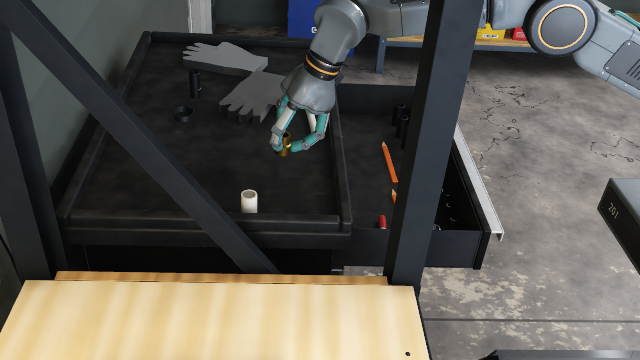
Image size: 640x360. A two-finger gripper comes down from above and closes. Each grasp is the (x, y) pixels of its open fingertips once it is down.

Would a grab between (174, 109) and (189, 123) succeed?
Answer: Yes

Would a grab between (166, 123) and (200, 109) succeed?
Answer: Yes

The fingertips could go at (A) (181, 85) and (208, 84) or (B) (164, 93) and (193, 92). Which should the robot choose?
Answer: A

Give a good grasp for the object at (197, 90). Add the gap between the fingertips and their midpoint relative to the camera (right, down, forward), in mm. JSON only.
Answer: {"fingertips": [[185, 85], [205, 84]], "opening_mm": 43, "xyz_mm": [-276, -209, 1356]}

